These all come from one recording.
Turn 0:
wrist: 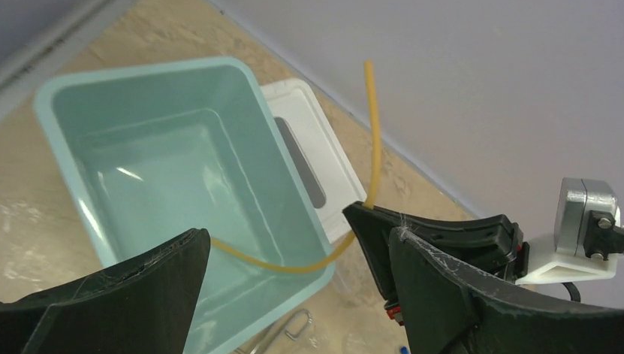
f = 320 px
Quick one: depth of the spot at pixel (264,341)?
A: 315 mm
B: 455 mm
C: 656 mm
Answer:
B: 455 mm
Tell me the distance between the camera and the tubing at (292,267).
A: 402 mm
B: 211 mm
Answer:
A: 402 mm
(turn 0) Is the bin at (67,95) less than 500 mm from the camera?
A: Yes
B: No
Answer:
A: Yes
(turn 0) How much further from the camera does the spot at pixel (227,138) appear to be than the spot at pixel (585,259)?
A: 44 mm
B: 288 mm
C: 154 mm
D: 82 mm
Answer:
B: 288 mm
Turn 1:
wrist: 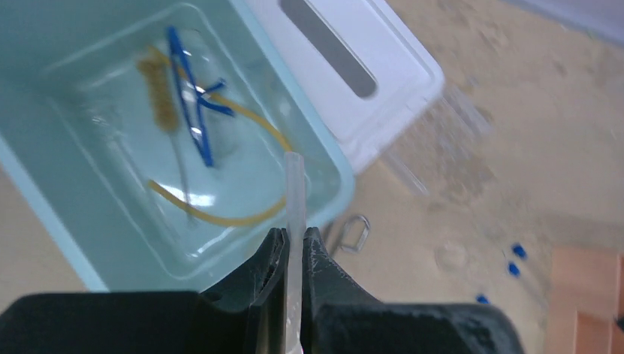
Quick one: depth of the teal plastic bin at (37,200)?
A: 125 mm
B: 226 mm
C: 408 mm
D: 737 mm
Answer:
B: 226 mm
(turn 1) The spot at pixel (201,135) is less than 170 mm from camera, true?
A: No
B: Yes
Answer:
A: No
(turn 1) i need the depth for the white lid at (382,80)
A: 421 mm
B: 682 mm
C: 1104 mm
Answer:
A: 421 mm
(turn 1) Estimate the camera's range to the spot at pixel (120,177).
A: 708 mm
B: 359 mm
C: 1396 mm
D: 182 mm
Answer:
B: 359 mm
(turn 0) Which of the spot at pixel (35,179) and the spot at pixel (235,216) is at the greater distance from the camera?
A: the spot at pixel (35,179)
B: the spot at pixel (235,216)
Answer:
B: the spot at pixel (235,216)
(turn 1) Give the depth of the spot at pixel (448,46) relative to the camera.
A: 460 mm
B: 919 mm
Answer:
A: 460 mm
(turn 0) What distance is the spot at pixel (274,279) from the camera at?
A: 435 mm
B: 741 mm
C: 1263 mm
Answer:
A: 435 mm
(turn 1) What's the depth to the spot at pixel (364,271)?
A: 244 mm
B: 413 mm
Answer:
B: 413 mm
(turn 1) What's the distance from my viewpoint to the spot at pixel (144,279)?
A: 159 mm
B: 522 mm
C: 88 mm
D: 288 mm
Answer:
D: 288 mm
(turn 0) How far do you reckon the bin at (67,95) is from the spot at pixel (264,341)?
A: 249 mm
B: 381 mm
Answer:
B: 381 mm
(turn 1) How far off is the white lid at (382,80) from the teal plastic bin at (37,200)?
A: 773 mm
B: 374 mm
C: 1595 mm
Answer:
B: 374 mm
